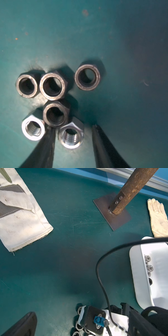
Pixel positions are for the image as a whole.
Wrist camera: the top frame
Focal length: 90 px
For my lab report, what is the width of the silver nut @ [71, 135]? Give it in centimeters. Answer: Roughly 2.7 centimetres
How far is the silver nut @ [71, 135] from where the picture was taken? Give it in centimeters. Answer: Roughly 9.6 centimetres
